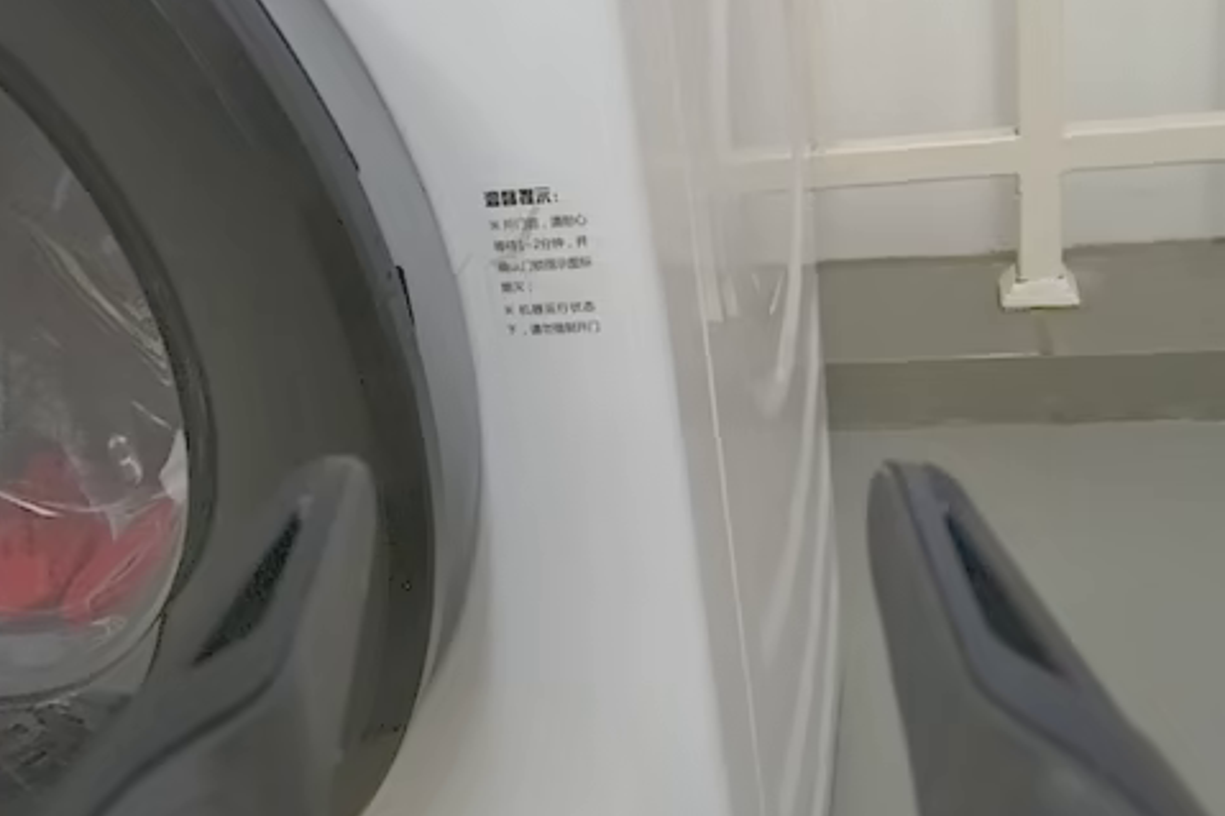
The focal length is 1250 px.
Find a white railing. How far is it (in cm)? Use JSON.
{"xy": [1042, 149], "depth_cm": 127.6}
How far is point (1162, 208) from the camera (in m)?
1.37
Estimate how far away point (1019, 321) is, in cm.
127.1
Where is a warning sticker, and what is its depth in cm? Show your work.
Location: (540, 226)
Edge pixels: (538, 185), (556, 337)
Size in pixels = sqrt((556 - 538)^2 + (337 - 185)^2) = 153 px
Physical size: about 4.6 cm
Depth = focal length * physical size / size in pixels = 1250 * 4.6 / 153 = 37.6 cm
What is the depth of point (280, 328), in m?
0.35
